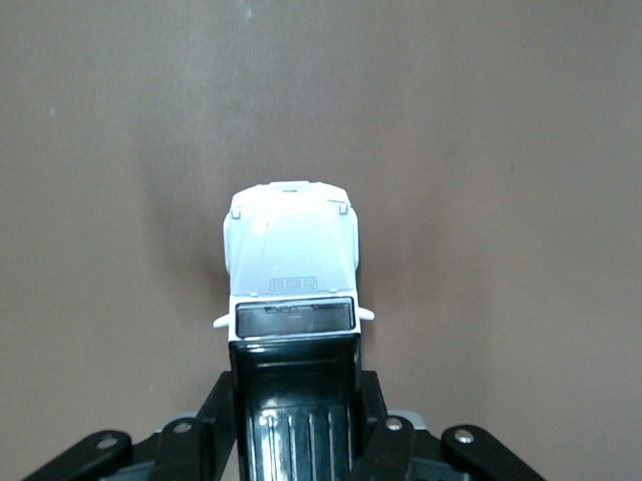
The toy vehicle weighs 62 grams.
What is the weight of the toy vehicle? 62 grams
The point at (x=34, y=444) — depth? 0.171 metres
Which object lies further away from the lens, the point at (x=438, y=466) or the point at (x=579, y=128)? the point at (x=579, y=128)
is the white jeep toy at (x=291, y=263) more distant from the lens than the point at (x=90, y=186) no
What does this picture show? A white and black toy vehicle seen from above between black gripper fingers, against a plain brownish-grey surface.
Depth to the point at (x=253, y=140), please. 0.168 metres
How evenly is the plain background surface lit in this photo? It is lit softly but unevenly, with faint shadows around the toy vehicle.
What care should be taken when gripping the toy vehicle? Hold it gently by the sides of its body and avoid pressing on the protruding side mirrors.
